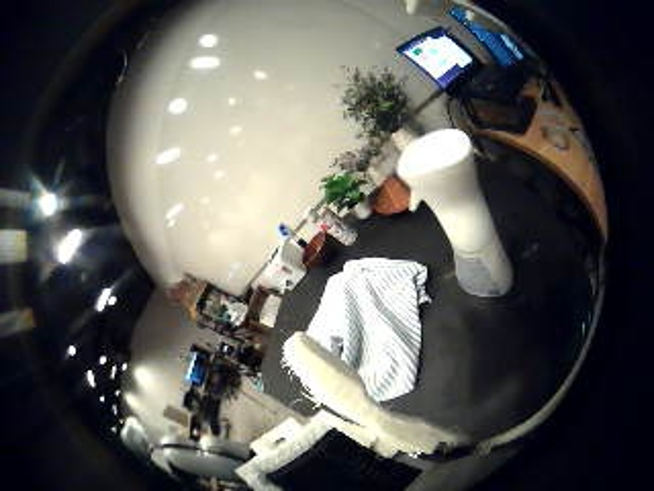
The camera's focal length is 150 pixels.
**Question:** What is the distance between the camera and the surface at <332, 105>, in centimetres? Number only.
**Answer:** 51.6

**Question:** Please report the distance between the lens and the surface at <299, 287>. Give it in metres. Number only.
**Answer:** 0.813

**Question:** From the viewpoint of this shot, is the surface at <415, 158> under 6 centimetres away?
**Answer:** no

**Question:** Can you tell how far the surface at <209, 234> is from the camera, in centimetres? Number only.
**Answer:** 120.3

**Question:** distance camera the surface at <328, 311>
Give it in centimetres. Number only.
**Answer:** 49.6

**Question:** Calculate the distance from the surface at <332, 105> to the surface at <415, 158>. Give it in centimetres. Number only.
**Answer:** 67.6

